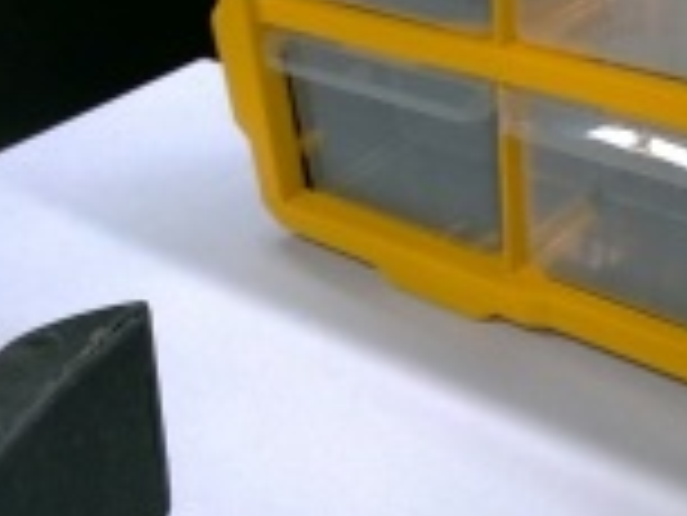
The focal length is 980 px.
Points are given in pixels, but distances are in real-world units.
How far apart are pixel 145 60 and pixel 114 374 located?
164.3cm

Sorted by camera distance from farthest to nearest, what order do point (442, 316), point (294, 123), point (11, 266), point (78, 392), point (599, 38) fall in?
point (11, 266) → point (294, 123) → point (442, 316) → point (599, 38) → point (78, 392)

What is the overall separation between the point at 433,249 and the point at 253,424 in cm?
10.2

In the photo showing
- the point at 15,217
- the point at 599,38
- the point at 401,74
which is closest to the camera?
the point at 599,38

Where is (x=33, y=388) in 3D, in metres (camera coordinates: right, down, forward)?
(-0.024, 0.010, 0.082)

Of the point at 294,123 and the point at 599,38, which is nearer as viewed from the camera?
the point at 599,38

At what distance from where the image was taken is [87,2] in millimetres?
1565

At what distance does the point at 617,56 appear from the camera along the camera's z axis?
12.11 inches

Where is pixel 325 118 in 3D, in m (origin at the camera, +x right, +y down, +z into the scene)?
(-0.006, -0.060, 0.429)

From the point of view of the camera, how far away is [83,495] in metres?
0.085

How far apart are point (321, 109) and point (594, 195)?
0.135m

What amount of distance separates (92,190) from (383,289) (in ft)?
0.629

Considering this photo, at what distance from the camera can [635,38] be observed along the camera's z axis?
301mm

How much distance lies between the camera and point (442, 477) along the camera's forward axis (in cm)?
33.1

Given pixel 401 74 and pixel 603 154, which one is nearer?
pixel 603 154

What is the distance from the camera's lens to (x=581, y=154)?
32.0 cm

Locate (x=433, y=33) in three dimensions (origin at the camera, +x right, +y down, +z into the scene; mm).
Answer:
(33, -81, 352)

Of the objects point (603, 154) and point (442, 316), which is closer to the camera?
point (603, 154)

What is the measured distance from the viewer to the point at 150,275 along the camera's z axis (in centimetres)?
46.3

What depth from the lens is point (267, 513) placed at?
331mm

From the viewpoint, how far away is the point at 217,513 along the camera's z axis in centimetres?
33.5

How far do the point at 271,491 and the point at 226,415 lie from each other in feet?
0.154

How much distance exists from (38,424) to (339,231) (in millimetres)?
359
